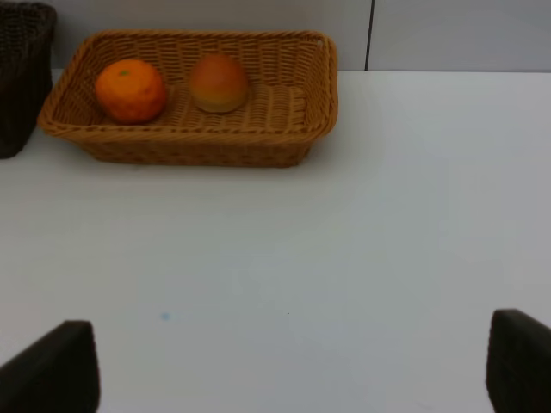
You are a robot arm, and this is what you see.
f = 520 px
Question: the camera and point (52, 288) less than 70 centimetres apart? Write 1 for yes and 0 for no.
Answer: 1

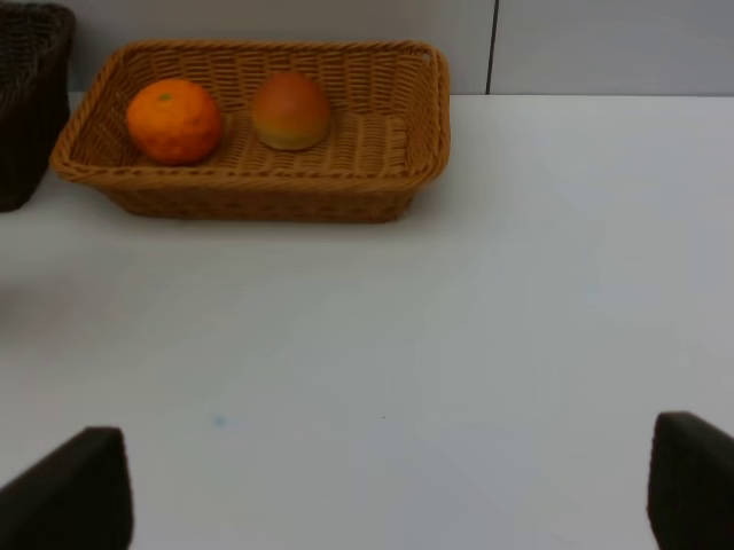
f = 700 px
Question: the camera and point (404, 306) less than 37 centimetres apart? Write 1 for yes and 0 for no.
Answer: 0

